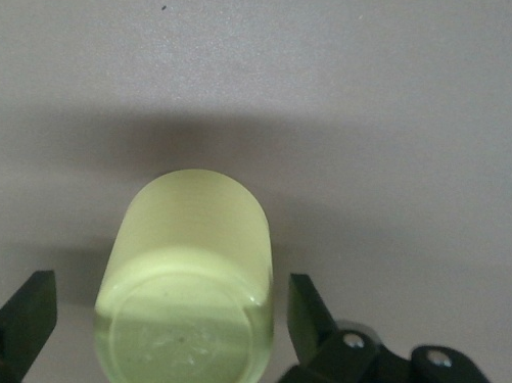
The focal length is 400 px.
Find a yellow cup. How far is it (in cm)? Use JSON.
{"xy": [184, 303], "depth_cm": 11.6}
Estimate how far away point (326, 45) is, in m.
0.189
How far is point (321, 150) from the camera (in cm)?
19.4
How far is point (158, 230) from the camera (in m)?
0.133
